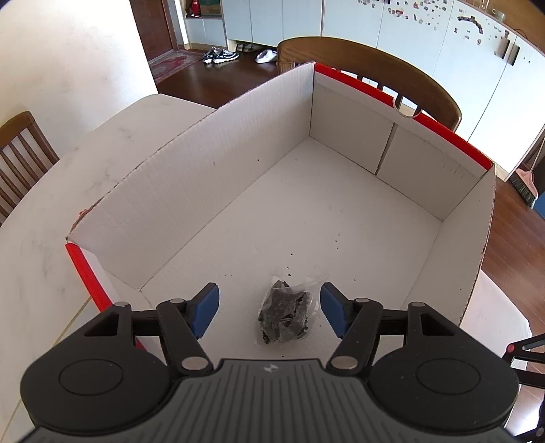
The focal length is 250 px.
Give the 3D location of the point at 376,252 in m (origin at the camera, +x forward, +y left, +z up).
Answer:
(0.235, -0.104, -0.025)

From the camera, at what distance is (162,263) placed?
0.755 ft

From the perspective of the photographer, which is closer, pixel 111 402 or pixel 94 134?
pixel 111 402

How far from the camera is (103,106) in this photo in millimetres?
846

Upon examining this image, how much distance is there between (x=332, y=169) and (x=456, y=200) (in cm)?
14.8

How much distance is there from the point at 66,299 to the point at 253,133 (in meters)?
0.281

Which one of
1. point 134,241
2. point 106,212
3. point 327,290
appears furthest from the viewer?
point 134,241

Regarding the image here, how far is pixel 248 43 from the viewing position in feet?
6.357

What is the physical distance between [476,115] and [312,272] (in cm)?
175.6

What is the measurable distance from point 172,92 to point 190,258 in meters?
2.054

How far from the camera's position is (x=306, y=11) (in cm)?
132.0

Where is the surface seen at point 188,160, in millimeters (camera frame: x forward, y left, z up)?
(188, 64, 52)

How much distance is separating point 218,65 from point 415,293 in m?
2.449

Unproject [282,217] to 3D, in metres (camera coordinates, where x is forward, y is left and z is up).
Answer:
(0.258, -0.012, 0.009)

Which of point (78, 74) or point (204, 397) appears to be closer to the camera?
point (204, 397)

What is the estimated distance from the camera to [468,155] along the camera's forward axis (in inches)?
6.75

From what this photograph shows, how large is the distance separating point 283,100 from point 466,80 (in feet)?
5.299

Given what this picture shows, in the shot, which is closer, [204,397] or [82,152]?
[204,397]

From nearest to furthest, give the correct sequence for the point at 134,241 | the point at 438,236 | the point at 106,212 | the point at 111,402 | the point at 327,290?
the point at 111,402 → the point at 327,290 → the point at 106,212 → the point at 134,241 → the point at 438,236

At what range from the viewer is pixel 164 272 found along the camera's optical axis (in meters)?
0.231

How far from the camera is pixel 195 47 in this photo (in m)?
2.235

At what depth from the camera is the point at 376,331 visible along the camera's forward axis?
0.244 ft

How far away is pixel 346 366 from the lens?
0.058m
